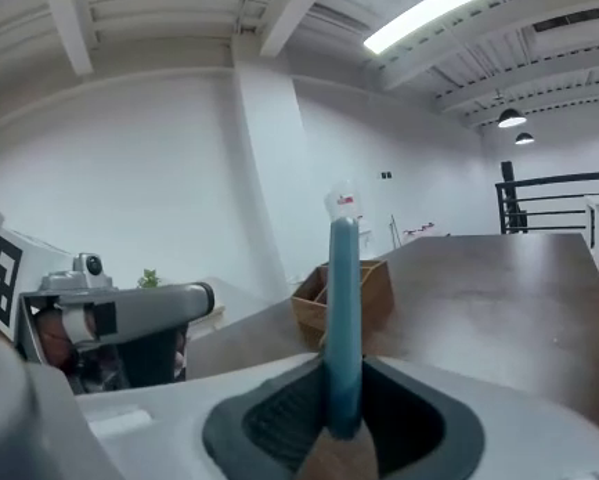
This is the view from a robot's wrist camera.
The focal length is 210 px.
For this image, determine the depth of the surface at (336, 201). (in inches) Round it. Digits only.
86
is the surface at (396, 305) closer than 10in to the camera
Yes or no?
No
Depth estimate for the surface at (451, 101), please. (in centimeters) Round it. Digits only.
312
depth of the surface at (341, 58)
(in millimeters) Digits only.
2271
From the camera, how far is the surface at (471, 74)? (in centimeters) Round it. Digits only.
238
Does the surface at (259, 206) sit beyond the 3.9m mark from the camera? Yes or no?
No
